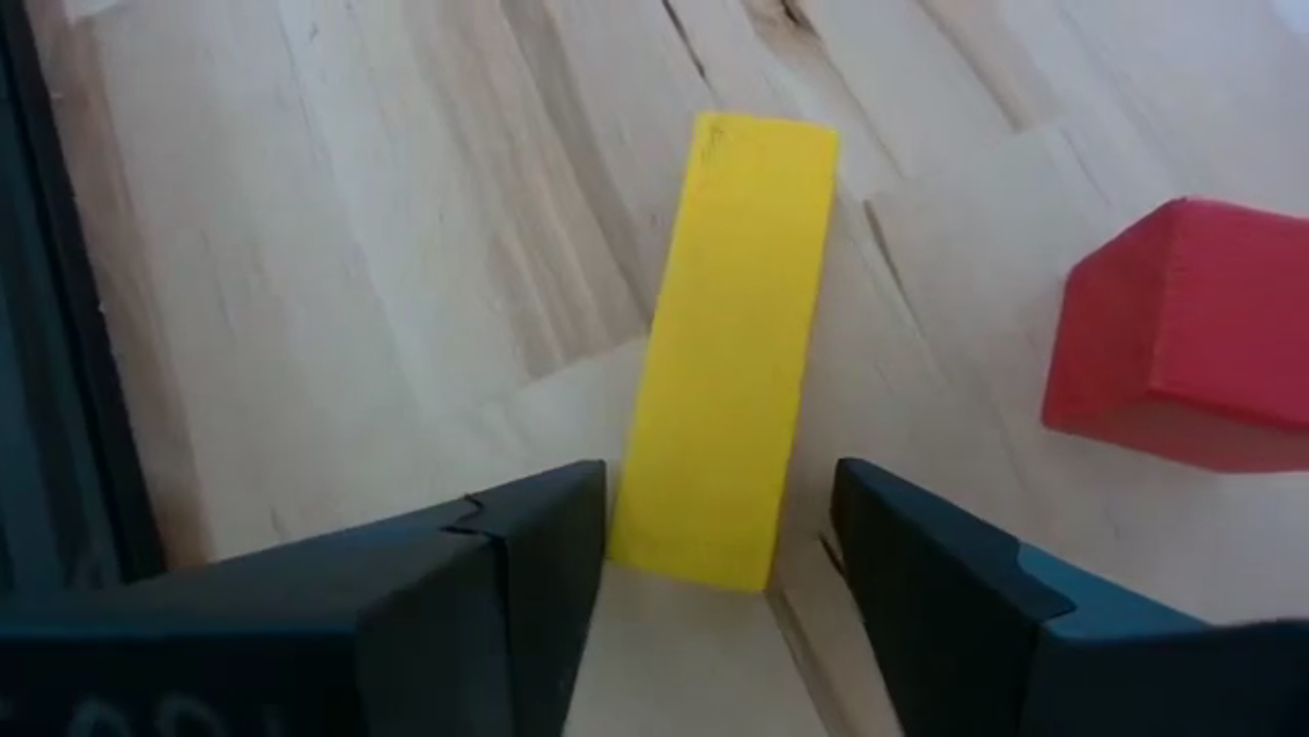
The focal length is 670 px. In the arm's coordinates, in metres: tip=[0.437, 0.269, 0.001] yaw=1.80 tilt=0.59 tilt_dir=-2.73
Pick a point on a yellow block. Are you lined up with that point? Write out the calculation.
Yellow block: pixel (710, 439)
Going straight down, the gripper lands at: (722, 491)
Gap right in the picture ≈ -0.002 m
Gap up in the picture ≈ 0.007 m
Picture right, in the arm's axes = (cos(yaw), sin(yaw)) = (cos(1.80), sin(1.80)) = (-0.227, 0.974)
Picture up, in the arm's axes = (-sin(yaw), cos(yaw)) = (-0.974, -0.227)
Move = gap right · picture right + gap up · picture up = -0.002 · (-0.227, 0.974) + 0.007 · (-0.974, -0.227) = (-0.006, -0.004) m
New position = tip + move = (0.437, 0.269) + (-0.006, -0.004) = (0.431, 0.265) m
Length of the move = √((-0.006)² + (-0.004)²) = 0.007 m
Lined up (within 0.02 m)? 0.007 < 0.02, so yes
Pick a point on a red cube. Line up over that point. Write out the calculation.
Red cube: pixel (1179, 369)
Going straight down, the gripper lands at: (722, 491)
Gap right in the picture ≈ 0.058 m
Gap up in the picture ≈ 0.013 m
Picture right, in the arm's axes = (cos(yaw), sin(yaw)) = (cos(1.80), sin(1.80)) = (-0.227, 0.974)
Picture up, in the arm's axes = (-sin(yaw), cos(yaw)) = (-0.974, -0.227)
Move = gap right · picture right + gap up · picture up = 0.058 · (-0.227, 0.974) + 0.013 · (-0.974, -0.227) = (-0.026, 0.054) m
New position = tip + move = (0.437, 0.269) + (-0.026, 0.054) = (0.411, 0.323) m
Length of the move = √((-0.026)² + 0.054²) = 0.060 m
Already lined up (within 0.02 m)? 0.060 ≥ 0.02, so no
